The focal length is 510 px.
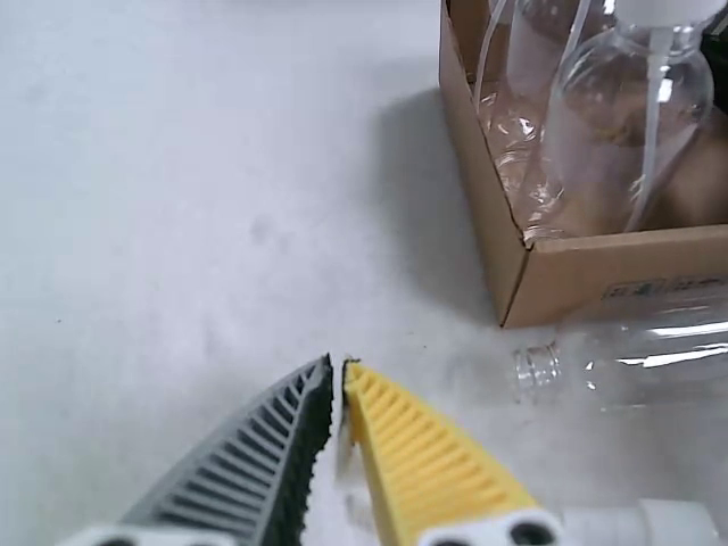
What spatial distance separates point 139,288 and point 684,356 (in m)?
0.214

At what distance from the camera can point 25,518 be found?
0.178 m

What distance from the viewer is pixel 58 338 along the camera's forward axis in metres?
0.214

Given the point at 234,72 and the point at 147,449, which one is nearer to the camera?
the point at 147,449

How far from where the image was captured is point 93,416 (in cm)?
19.4

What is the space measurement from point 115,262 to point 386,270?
12.2 cm

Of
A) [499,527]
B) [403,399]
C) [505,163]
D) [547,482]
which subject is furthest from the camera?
[505,163]

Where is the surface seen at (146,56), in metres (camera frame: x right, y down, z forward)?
(-0.133, -0.134, 0.313)

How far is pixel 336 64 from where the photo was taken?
291mm

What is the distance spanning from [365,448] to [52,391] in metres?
0.153

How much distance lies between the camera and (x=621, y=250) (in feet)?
0.491

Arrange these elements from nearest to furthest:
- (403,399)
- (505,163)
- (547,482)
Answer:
(403,399)
(547,482)
(505,163)

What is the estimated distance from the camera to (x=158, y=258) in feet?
0.756

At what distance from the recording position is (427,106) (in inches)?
10.45

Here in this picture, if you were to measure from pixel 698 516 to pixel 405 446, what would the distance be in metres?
0.113

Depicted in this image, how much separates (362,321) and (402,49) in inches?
6.77

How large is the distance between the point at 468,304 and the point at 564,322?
0.118 feet

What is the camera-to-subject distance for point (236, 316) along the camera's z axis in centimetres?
21.1

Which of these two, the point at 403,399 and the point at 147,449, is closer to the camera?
the point at 403,399

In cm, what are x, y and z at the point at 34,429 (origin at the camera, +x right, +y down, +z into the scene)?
(-12.5, 5.7, 19.4)

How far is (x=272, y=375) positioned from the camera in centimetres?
19.5

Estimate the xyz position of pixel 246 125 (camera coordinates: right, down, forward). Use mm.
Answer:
(-63, -80, 271)

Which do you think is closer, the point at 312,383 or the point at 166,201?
the point at 312,383
